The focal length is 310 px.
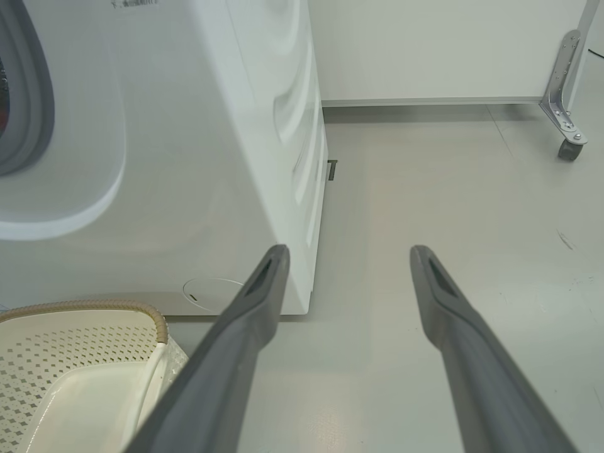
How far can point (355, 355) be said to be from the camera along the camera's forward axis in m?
0.419

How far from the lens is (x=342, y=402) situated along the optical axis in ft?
1.251

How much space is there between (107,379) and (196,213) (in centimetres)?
32.5

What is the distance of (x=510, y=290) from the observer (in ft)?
1.450

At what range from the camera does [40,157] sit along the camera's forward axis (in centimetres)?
29.4

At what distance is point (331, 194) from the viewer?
647 millimetres

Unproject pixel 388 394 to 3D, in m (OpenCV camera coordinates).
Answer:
(0.109, 0.212, 0.379)

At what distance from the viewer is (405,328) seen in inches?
17.06

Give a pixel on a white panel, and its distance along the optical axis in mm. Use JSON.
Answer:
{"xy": [438, 50], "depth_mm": 652}

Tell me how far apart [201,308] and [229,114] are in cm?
31.5

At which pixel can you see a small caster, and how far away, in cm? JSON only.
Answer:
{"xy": [567, 150], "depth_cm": 60.1}

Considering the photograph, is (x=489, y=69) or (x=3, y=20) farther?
(x=489, y=69)

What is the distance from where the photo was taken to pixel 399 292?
1.553 ft

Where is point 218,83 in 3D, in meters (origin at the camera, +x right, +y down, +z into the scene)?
(-0.054, -0.092, 0.204)

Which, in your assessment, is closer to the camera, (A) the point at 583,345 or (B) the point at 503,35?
(A) the point at 583,345

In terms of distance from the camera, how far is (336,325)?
0.453 metres

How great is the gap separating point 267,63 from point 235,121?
0.328 ft

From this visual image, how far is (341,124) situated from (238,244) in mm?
608

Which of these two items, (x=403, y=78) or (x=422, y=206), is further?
(x=403, y=78)
